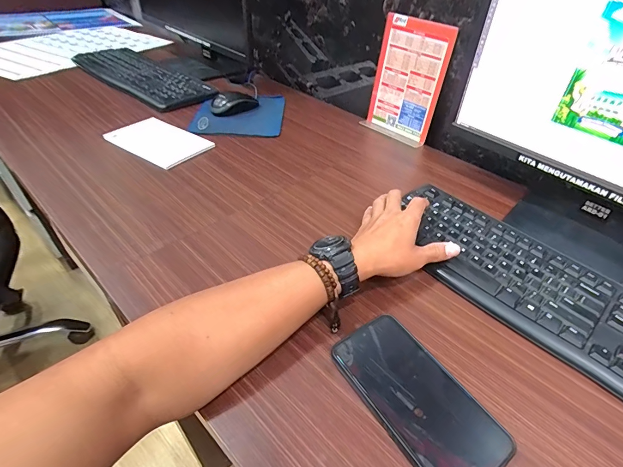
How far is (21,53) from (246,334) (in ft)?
4.274

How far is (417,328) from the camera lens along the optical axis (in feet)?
1.218

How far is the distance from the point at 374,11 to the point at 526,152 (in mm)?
424

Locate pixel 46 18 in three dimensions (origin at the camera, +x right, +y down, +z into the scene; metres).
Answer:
(-0.949, -0.780, 1.369)

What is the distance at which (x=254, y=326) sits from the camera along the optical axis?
1.028 ft

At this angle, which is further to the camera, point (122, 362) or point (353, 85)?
point (353, 85)

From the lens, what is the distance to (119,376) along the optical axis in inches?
10.75

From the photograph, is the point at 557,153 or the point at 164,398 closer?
the point at 164,398

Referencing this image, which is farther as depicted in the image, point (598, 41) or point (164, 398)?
point (598, 41)

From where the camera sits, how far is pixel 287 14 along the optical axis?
34.34 inches

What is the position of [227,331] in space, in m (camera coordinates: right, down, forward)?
(-0.068, 0.082, 0.302)

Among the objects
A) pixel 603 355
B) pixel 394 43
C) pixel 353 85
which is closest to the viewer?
pixel 603 355

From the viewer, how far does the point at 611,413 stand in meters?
0.295

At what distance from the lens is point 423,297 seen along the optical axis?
40.5cm

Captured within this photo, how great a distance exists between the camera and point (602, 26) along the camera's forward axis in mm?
379

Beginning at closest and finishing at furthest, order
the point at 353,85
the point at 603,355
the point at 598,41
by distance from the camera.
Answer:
the point at 603,355, the point at 598,41, the point at 353,85

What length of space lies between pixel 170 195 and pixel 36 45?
41.19 inches

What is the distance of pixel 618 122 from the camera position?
0.397 meters

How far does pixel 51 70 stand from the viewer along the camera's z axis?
3.504 ft

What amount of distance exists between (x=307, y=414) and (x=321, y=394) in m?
0.021

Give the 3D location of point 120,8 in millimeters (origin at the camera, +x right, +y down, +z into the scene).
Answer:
(-773, -922, 1523)

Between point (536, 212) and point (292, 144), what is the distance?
0.443 m

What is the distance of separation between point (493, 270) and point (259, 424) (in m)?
0.310
